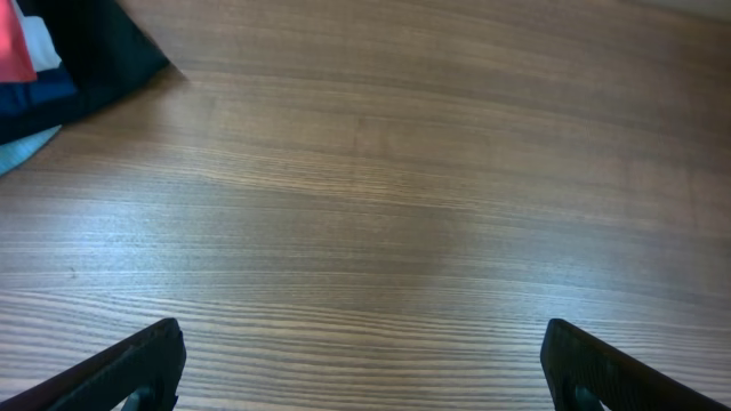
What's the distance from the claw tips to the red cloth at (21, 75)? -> 34.8cm
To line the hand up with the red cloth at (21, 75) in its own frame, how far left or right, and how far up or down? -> 26.3cm left and 3.8cm up
